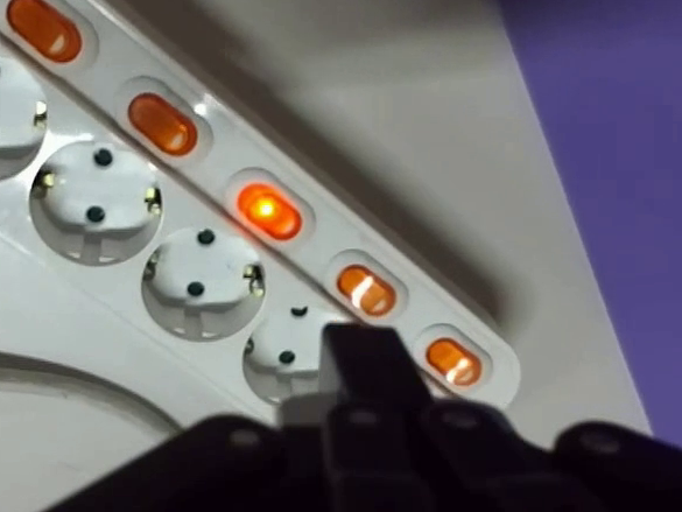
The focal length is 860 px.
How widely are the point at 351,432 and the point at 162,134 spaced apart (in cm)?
14.5

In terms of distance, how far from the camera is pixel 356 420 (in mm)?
128

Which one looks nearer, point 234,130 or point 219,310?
point 234,130

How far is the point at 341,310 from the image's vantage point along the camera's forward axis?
278 millimetres

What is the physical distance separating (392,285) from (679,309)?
130 millimetres

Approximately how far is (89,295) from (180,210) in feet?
0.13

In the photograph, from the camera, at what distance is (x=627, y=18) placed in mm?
297

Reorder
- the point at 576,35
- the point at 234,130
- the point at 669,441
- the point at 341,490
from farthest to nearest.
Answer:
the point at 669,441, the point at 576,35, the point at 234,130, the point at 341,490

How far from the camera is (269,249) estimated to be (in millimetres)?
266

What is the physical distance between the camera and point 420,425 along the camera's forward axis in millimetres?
130

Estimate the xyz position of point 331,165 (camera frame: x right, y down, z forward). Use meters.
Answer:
(-0.004, -0.031, 0.297)

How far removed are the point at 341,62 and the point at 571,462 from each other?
0.19 metres

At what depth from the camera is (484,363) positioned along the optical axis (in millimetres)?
300

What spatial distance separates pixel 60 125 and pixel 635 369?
24.3 centimetres

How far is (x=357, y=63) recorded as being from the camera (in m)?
0.28

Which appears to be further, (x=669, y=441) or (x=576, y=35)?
(x=669, y=441)

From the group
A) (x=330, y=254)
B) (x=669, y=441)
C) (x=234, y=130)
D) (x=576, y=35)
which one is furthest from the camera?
(x=669, y=441)

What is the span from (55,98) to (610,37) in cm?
18.1

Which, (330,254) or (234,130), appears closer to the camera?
(234,130)

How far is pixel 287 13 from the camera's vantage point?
0.27 metres

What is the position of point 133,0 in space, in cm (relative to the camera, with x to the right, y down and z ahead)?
(-6.4, -7.9, 26.1)

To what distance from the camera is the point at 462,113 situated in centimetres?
29.9

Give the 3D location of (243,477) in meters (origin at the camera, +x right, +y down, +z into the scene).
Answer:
(-0.013, 0.029, 0.111)
